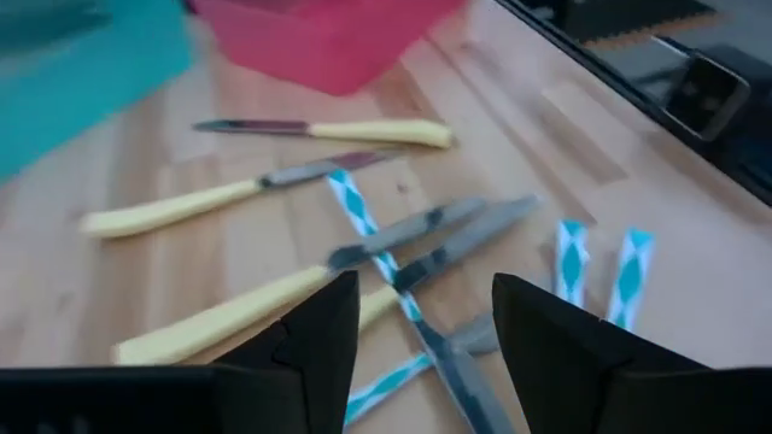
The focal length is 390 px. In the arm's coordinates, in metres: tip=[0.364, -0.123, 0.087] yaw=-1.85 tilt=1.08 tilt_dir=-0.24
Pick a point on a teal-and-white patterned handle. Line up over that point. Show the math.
Teal-and-white patterned handle: at (636, 252)
Where the gripper would land: (427, 397)
Offset right in the picture ≈ 0.114 m
Offset up in the picture ≈ 0.064 m
Picture right, in the arm's axes = (cos(yaw), sin(yaw)) = (cos(-1.85), sin(-1.85)) = (-0.276, -0.961)
Picture up, in the arm's axes = (-sin(yaw), cos(yaw)) = (0.961, -0.276)
Move = offset right × picture right + offset up × picture up = 0.114 × (-0.276, -0.961) + 0.064 × (0.961, -0.276) = (0.030, -0.127) m
Goal = tip + move = (0.364, -0.123) + (0.030, -0.127) = (0.394, -0.250) m
Length of the move = √(0.030² + (-0.127)²) = 0.130 m
Lined up already (within 0.02 m)? 0.130 ≥ 0.02, so no
